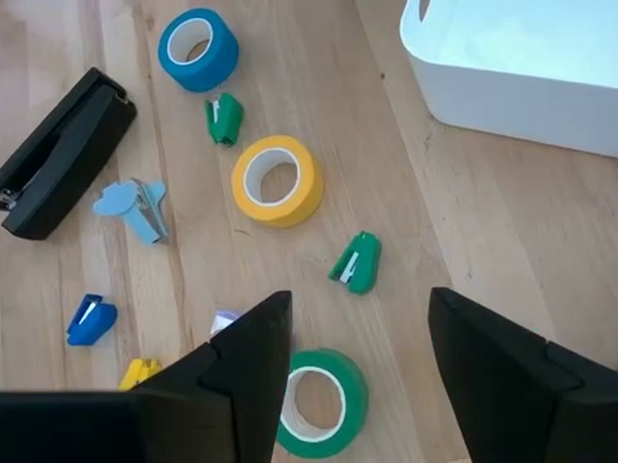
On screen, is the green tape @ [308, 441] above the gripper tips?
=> No.
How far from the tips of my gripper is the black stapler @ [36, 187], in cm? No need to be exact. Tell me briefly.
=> Looks like 34cm.
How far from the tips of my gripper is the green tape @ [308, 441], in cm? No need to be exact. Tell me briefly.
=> Looks like 17cm.
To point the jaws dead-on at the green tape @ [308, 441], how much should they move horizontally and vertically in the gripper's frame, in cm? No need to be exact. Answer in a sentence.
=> Shift 2cm to the left and 14cm down.
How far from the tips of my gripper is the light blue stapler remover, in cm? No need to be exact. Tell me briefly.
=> Looks like 25cm.
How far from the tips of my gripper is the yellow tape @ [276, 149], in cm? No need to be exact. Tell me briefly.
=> Looks like 20cm.
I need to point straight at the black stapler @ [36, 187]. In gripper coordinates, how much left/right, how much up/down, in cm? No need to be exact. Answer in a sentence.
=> You'd move 25cm to the left and 3cm down.
